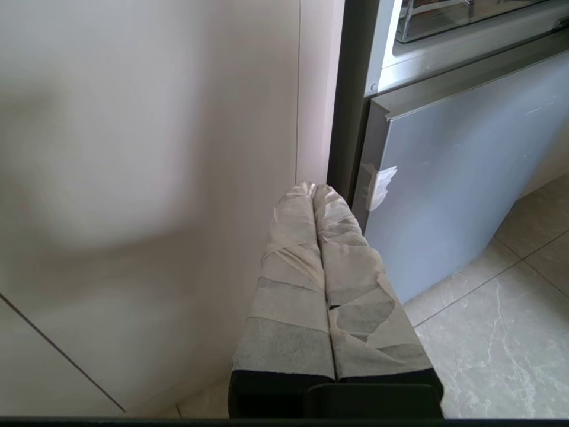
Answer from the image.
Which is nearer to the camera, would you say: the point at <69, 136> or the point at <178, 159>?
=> the point at <69, 136>
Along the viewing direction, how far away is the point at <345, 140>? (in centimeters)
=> 63.5 centimeters
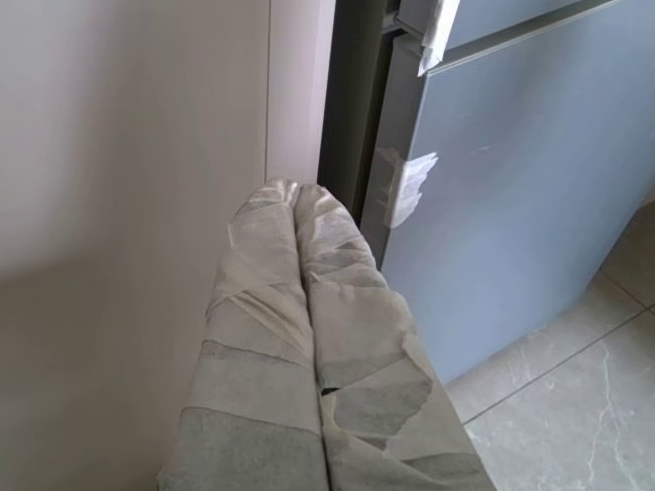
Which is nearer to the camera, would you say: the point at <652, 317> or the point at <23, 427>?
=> the point at <23, 427>
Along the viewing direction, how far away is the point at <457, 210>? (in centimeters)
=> 74.4 centimeters
